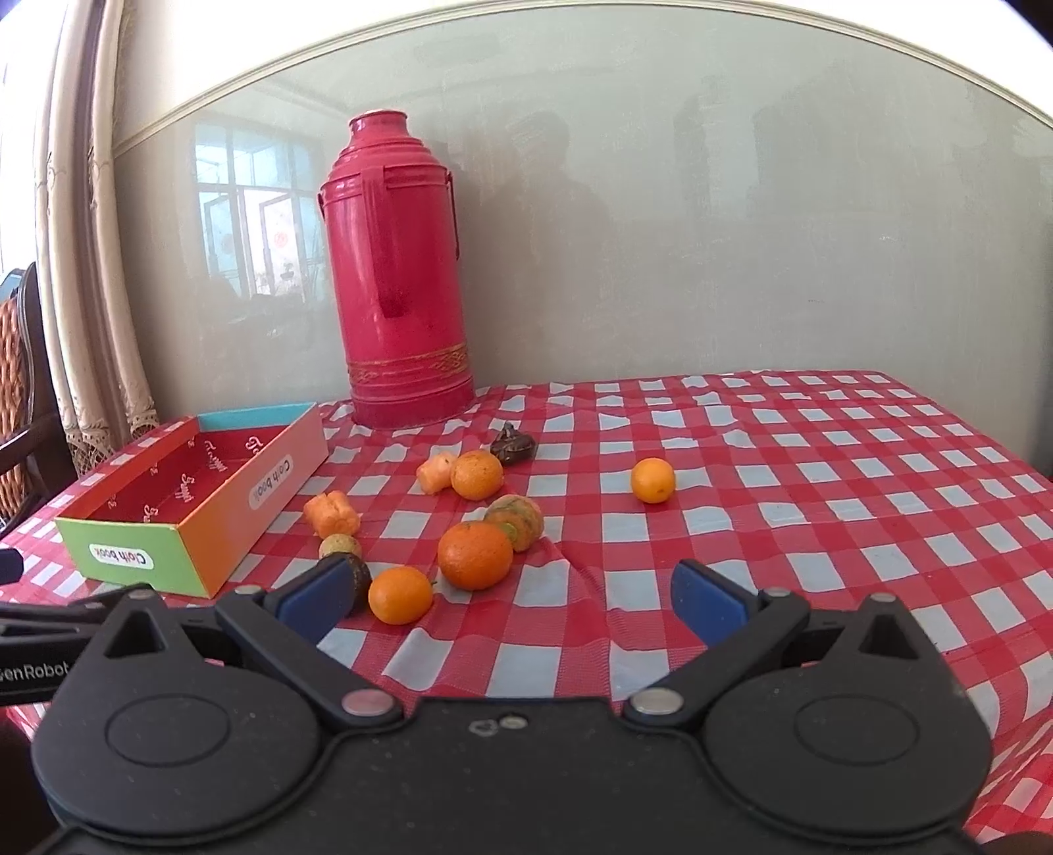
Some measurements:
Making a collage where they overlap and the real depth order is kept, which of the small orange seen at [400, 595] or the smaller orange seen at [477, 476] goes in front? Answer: The small orange.
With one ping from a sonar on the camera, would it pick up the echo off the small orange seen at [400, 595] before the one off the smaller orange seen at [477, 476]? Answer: Yes.
